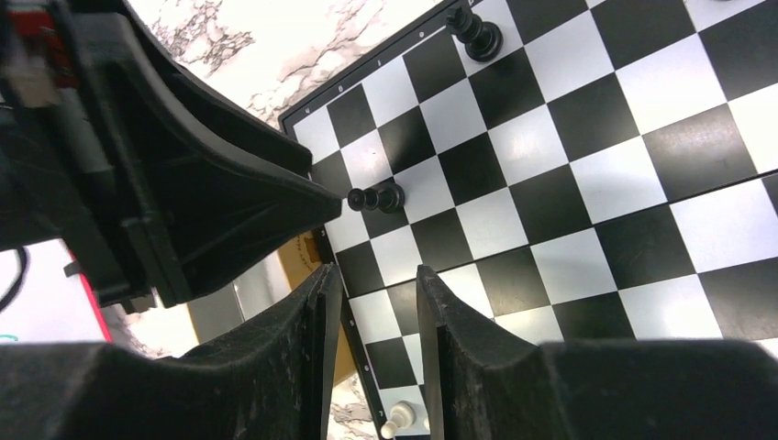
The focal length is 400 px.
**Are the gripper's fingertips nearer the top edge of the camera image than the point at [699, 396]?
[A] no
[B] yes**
B

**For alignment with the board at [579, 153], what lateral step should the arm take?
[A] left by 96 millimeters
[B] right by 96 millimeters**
B

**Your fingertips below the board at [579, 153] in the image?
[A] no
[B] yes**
B

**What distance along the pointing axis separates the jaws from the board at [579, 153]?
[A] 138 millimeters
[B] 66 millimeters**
B

